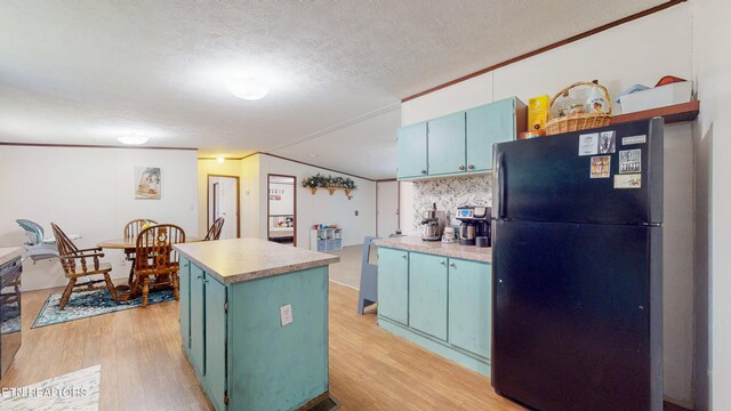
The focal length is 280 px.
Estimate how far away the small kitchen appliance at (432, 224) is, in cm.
264.5
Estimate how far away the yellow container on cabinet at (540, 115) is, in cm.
201.4
